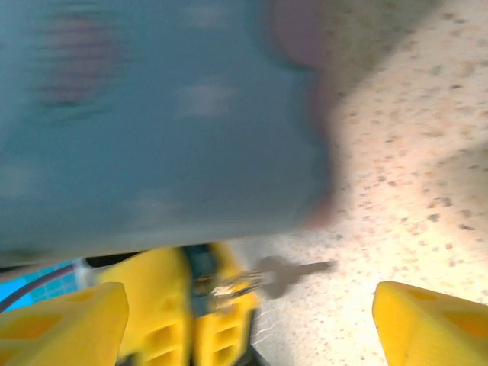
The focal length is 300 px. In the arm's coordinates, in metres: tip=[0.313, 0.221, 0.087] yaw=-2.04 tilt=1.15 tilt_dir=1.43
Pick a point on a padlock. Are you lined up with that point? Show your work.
Padlock: pixel (201, 268)
Spot straight below the gripper: (427, 214)
Gap right in the image ≈ -0.017 m
Gap up in the image ≈ -0.003 m
Image right, in the arm's axes = (cos(yaw), sin(yaw)) = (cos(-2.04), sin(-2.04)) = (-0.452, -0.892)
Image up, in the arm's axes = (-sin(yaw), cos(yaw)) = (0.892, -0.452)
Move = gap right × image right + gap up × image up = -0.017 × (-0.452, -0.892) + (-0.003) × (0.892, -0.452) = (0.005, 0.017) m
Target = tip + move = (0.313, 0.221) + (0.005, 0.017) = (0.318, 0.238) m
Distance to move = √(0.005² + 0.017²) = 0.018 m
Lined up (within 0.02 m)? 0.018 < 0.02, so yes
